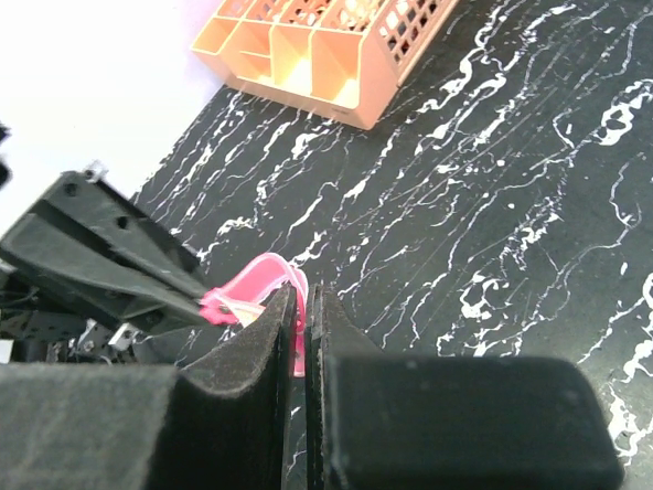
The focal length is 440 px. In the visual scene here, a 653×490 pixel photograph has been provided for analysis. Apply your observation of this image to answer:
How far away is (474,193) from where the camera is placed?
1.362ft

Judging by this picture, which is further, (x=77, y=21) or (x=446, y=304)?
(x=77, y=21)

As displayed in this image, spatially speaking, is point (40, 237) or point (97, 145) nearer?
point (40, 237)

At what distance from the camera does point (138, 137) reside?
2.360 feet

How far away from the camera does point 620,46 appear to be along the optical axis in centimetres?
39.8

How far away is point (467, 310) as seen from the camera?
14.72 inches

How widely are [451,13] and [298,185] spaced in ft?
0.93

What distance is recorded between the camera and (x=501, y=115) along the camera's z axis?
43.4cm

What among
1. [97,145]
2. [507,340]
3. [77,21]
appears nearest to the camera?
[507,340]

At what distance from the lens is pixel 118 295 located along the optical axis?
0.858ft

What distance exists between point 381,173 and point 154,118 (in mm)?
439

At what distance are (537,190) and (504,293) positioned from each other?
10.0 cm

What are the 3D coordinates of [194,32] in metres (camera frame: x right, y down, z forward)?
(-0.210, -0.338, 0.686)

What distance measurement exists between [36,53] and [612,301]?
732 millimetres

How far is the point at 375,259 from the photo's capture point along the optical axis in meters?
0.44

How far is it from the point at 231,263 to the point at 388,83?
0.29m

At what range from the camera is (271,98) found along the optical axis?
639 millimetres

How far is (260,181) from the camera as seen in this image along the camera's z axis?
58.2 centimetres

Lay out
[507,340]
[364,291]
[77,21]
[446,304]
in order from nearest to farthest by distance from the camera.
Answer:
[507,340], [446,304], [364,291], [77,21]

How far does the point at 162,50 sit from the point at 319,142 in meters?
0.33

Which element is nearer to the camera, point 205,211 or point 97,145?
point 205,211

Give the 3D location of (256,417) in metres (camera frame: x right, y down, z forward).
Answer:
(-0.011, 0.026, 0.066)

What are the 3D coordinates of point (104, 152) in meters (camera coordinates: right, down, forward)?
(-0.361, -0.150, 0.702)
